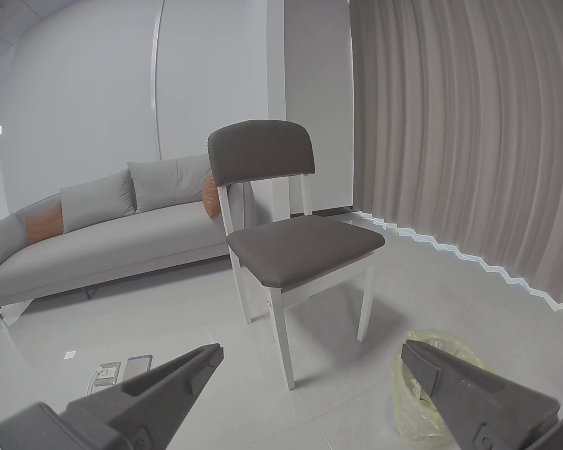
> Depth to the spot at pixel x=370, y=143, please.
195.3 cm
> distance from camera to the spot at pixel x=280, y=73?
109.3 cm
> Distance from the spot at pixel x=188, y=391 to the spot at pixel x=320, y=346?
74.0 cm
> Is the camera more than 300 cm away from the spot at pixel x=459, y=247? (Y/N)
N
